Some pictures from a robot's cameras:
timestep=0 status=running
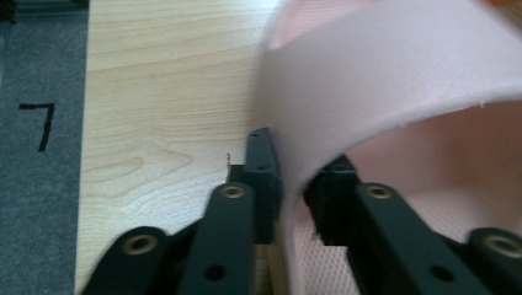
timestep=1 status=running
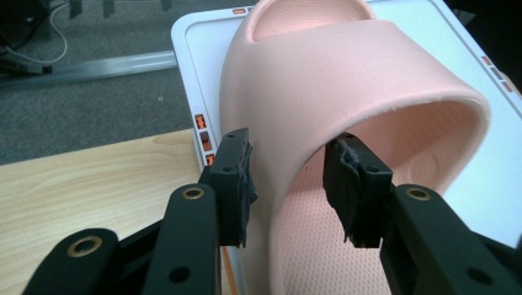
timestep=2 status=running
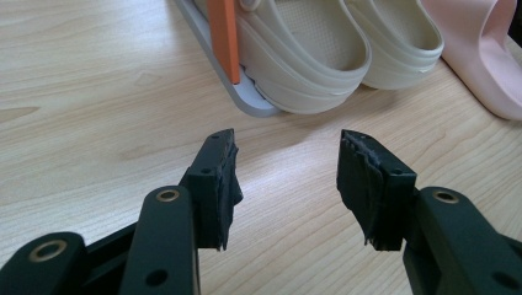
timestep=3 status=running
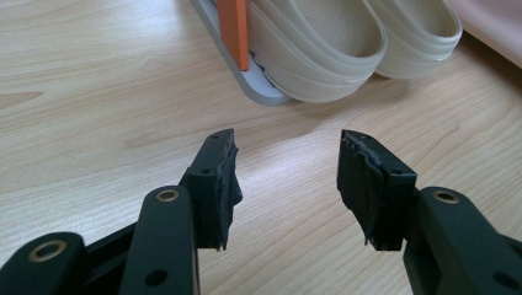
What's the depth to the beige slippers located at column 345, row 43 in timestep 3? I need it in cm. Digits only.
21.2
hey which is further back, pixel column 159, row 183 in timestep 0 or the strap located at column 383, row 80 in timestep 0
pixel column 159, row 183 in timestep 0
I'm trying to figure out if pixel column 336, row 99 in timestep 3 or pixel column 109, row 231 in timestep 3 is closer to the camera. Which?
pixel column 109, row 231 in timestep 3
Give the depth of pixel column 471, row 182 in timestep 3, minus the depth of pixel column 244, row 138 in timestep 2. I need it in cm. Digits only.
4.0
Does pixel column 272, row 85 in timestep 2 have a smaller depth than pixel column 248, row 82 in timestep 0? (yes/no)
No
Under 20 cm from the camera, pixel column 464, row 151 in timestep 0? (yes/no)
Yes
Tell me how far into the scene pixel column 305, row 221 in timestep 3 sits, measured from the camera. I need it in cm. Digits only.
18.7
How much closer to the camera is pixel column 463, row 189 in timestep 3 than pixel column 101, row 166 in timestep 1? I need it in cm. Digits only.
6.2
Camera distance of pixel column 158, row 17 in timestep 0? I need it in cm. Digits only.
17.7
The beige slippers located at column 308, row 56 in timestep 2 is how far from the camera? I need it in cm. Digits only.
18.1
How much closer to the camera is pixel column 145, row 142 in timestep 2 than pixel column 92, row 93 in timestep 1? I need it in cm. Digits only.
85.3
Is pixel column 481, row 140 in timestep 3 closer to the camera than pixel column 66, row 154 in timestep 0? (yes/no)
Yes
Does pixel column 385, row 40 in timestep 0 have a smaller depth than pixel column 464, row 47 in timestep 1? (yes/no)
Yes
